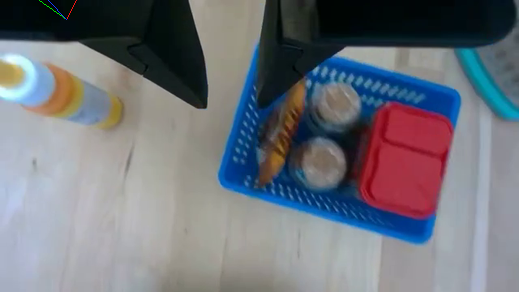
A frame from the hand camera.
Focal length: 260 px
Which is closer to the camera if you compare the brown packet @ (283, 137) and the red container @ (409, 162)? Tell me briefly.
The red container, by the look of it.
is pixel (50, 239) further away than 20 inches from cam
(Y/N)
N.
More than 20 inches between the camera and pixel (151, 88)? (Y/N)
N.
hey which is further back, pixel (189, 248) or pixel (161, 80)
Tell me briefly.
Pixel (189, 248), by depth.
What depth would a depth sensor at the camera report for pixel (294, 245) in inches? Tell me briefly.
The camera is 9.2 inches from pixel (294, 245).
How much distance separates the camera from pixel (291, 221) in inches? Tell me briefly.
Roughly 9.3 inches from the viewpoint.
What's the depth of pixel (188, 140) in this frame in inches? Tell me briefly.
It's roughly 9.6 inches from the lens.
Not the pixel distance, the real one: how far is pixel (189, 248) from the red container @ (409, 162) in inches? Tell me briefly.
About 7.4 inches apart.
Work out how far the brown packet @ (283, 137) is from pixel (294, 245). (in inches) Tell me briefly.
Around 4.3 inches, point to point.
